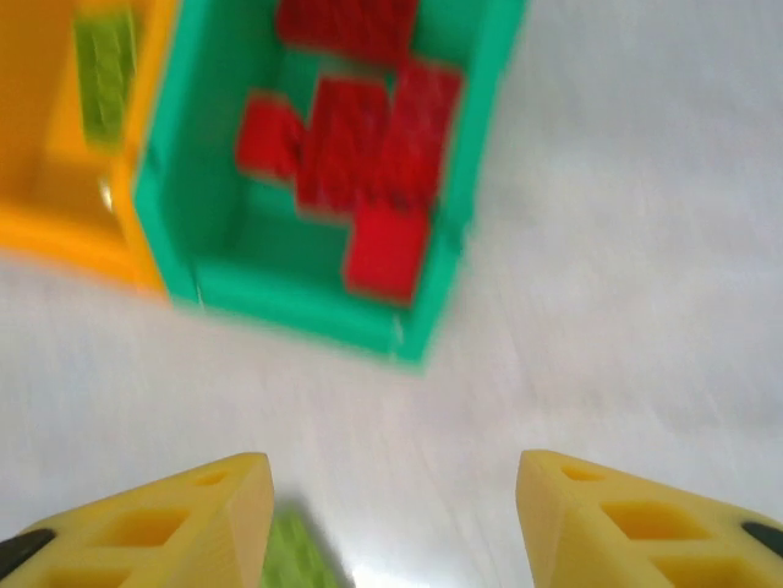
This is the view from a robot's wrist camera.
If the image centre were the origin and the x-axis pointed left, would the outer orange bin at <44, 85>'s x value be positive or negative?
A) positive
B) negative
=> A) positive
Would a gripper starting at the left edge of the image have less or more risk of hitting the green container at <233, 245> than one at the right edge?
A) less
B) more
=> B) more
